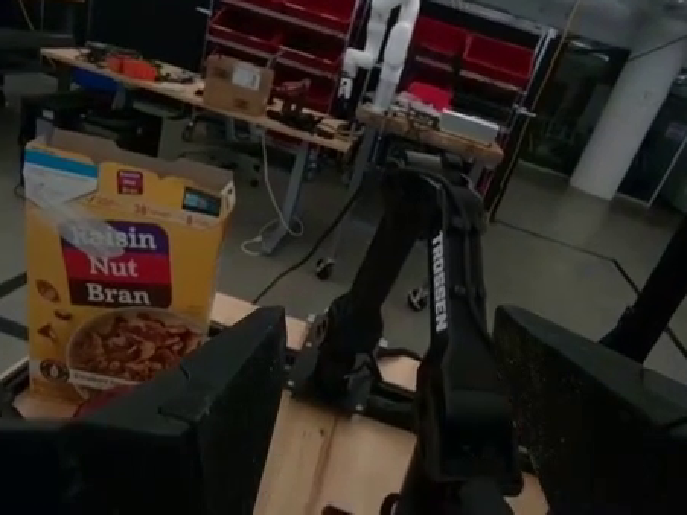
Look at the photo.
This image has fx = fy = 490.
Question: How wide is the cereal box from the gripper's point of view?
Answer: 19.6 cm

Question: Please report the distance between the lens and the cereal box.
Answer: 49.9 cm

